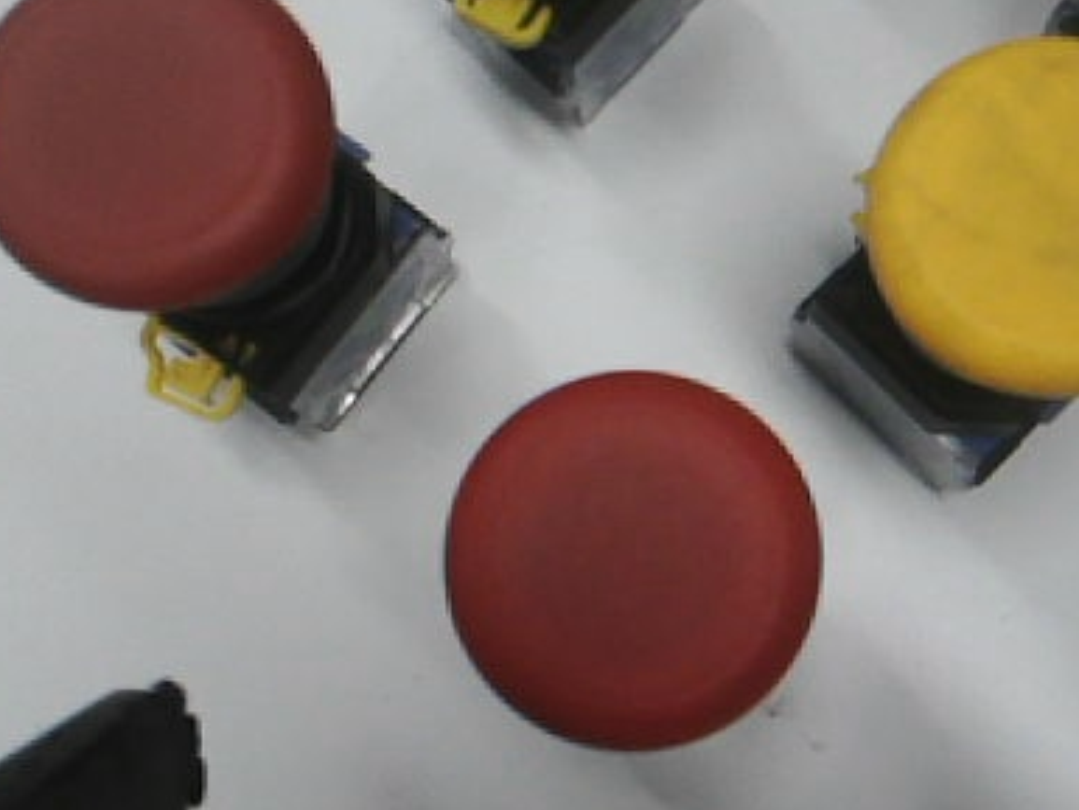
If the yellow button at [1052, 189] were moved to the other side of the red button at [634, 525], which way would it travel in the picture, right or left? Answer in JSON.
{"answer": "left"}
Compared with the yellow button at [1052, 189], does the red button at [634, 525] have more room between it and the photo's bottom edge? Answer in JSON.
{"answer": "no"}
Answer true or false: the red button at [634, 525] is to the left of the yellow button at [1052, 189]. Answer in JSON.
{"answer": "true"}
